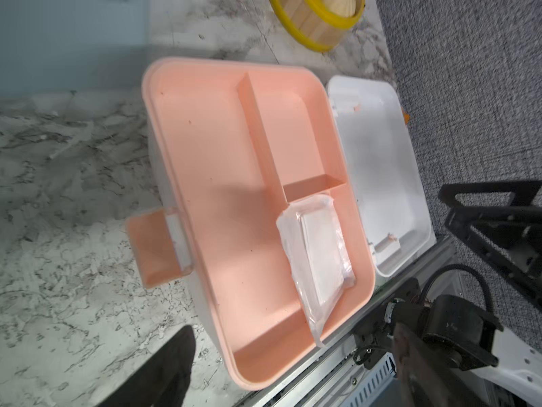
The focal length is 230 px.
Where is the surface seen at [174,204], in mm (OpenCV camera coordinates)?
(-60, 0, 148)

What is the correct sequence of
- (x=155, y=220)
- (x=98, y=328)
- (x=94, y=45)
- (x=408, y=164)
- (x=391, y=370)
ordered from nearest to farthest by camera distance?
(x=155, y=220), (x=94, y=45), (x=98, y=328), (x=408, y=164), (x=391, y=370)

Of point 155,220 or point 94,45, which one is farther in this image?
point 94,45

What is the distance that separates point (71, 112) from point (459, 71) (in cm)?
68.1

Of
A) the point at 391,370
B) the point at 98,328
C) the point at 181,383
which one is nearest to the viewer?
the point at 181,383

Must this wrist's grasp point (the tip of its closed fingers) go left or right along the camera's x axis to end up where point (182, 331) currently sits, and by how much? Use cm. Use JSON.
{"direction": "left", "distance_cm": 4.1}

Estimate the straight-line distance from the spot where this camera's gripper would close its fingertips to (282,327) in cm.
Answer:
10.5

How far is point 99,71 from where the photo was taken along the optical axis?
219mm

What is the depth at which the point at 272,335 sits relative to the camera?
0.184 m

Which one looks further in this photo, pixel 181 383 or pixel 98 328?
pixel 98 328

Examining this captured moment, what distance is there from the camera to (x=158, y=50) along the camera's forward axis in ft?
0.907

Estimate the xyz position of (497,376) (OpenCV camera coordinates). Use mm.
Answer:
(277, 198, 251)

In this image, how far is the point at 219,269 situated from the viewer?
17.1 centimetres

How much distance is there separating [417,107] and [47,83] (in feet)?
2.232

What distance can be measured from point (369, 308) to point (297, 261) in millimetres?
291

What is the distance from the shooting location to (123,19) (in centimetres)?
17.2

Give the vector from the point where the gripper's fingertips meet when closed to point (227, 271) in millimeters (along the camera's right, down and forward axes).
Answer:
(-40, -4, 81)

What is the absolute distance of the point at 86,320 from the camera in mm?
217

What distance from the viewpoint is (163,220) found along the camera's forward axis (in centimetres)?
15.2

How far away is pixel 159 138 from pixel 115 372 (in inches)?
8.42

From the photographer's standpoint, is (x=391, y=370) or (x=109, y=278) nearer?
(x=109, y=278)

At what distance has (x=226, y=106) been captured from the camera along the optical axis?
0.619 feet

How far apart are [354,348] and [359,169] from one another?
10.64 inches

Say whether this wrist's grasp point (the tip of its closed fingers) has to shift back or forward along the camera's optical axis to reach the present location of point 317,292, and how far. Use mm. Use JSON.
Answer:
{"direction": "forward", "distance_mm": 79}

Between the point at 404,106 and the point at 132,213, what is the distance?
65.7cm

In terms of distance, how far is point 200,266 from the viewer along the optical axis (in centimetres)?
14.2

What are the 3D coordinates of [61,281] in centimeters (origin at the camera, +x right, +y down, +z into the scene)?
(-18.2, 6.4, 21.4)
